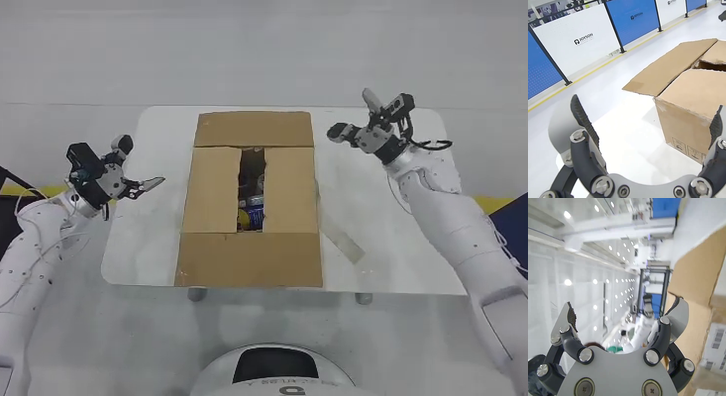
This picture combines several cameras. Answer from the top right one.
Comparing how far the spot at <566, 81> and the spot at <682, 108> are from the camera, the nearer is the spot at <682, 108>.
From the spot at <564, 23> to the spot at <566, 81> it is 3 ft.
Between the spot at <617, 98> and the spot at <543, 63>, the lens is nearest to the spot at <617, 98>.
In the depth comparison of the spot at <581, 68> and the spot at <666, 25>, the closer one is the spot at <581, 68>.
In camera coordinates, the spot at <564, 23> has a depth of 8 ft.
The straight-line distance between the spot at <666, 25> and the spot at <581, 68> is 10 ft.
